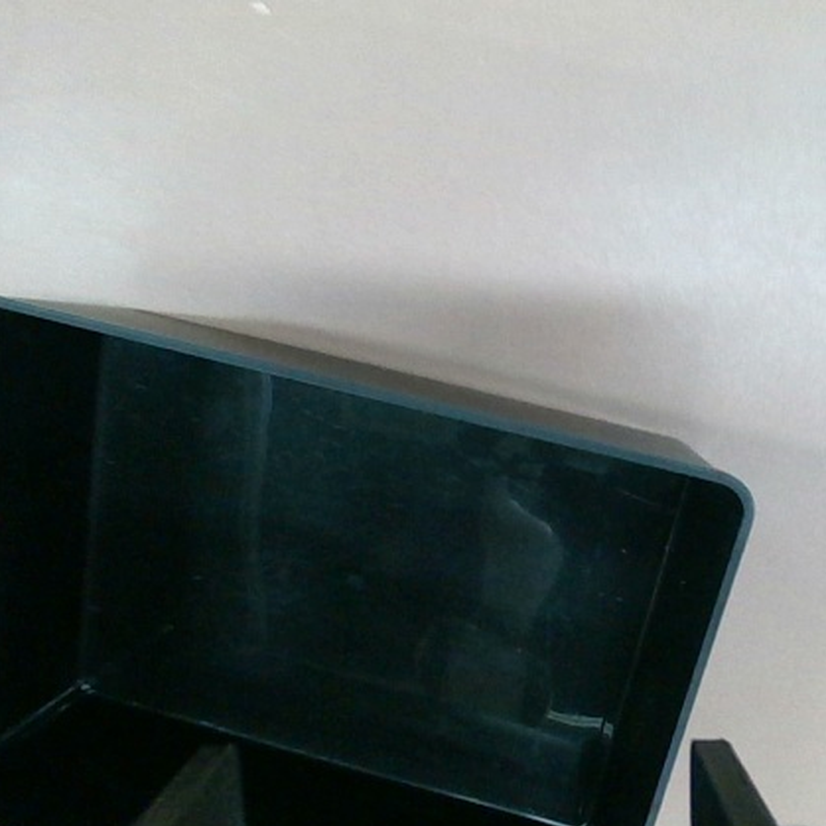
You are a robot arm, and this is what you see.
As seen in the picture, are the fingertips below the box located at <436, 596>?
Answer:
Yes.
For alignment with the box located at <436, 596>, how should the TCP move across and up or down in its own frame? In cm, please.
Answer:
Move 2.9 cm left and 3.0 cm down.
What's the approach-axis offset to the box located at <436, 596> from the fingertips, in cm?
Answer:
Approximately 23.2 cm.
